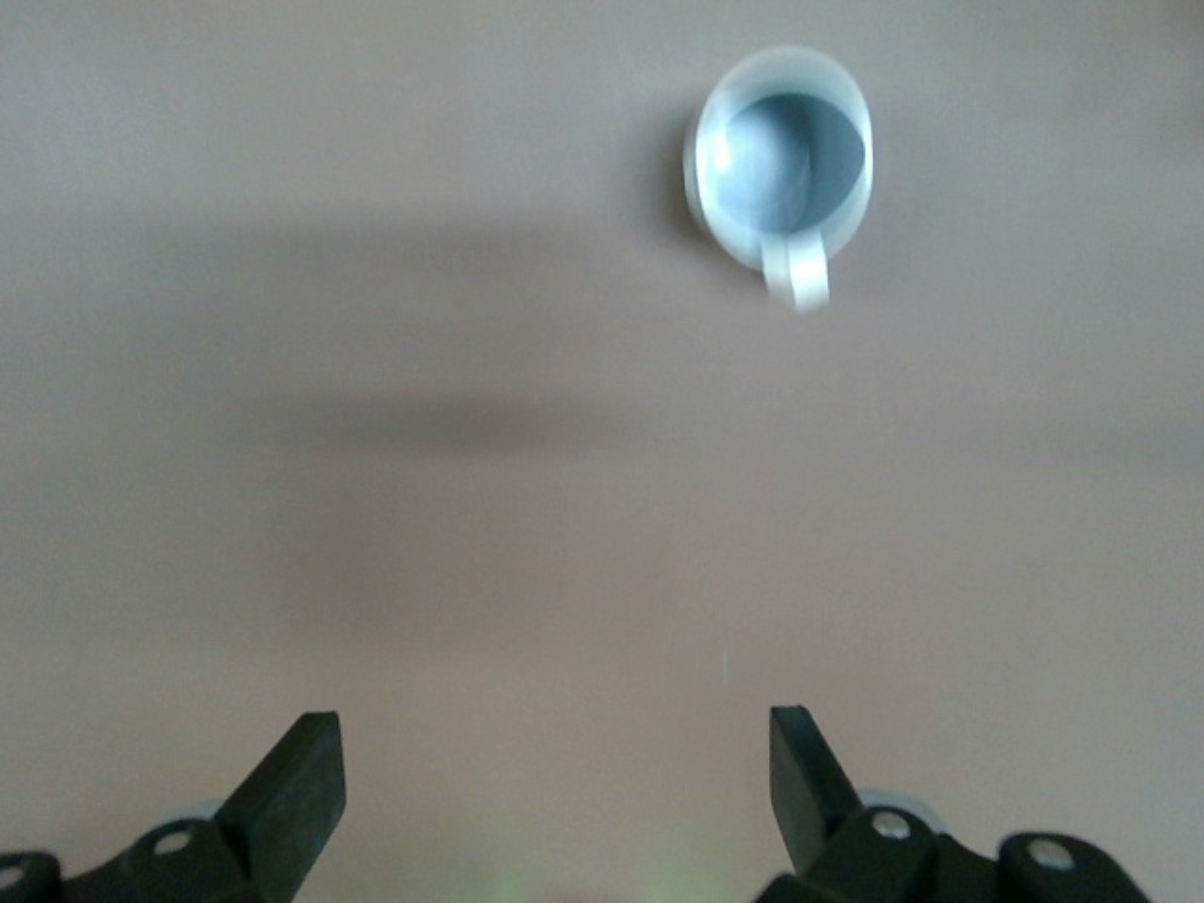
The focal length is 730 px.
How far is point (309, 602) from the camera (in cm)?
52.7
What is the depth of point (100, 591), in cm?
52.6
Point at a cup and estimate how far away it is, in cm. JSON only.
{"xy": [779, 149], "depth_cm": 39.8}
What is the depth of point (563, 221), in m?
0.433
